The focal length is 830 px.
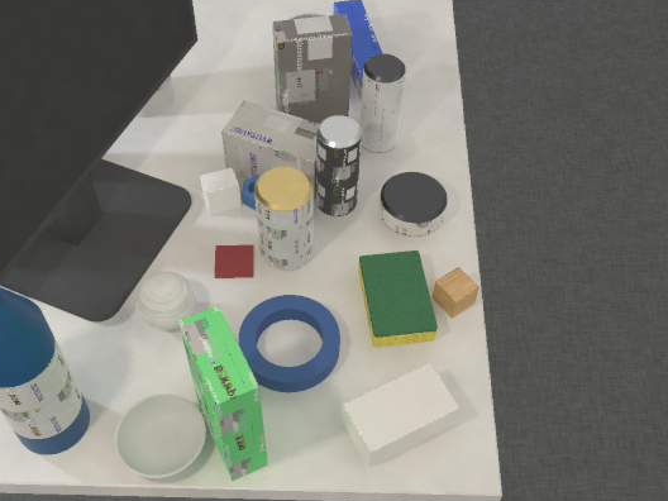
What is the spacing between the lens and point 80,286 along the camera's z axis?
0.983 meters

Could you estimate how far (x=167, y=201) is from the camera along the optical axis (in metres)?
1.064

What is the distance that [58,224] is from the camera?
99.5 cm

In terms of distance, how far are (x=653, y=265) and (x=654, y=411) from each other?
0.416m

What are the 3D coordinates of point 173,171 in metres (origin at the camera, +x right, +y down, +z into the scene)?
(-0.213, -0.105, 1.109)

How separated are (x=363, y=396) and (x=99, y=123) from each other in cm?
43.1

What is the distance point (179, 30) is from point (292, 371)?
0.462 m

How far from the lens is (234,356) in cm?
74.1

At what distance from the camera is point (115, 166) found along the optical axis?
43.24 inches

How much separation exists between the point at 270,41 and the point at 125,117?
1.141 feet

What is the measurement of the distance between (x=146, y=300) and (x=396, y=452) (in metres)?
0.319

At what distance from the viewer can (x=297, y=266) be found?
1.009 m

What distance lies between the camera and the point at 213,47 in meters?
1.261

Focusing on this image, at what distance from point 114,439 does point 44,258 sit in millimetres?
270

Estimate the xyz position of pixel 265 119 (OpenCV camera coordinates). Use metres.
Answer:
(-0.088, -0.167, 1.063)

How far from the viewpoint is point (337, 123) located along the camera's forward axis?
3.216 ft

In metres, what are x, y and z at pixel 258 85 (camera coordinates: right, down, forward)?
(-0.110, -0.240, 1.213)

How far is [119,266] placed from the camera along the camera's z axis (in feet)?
3.286
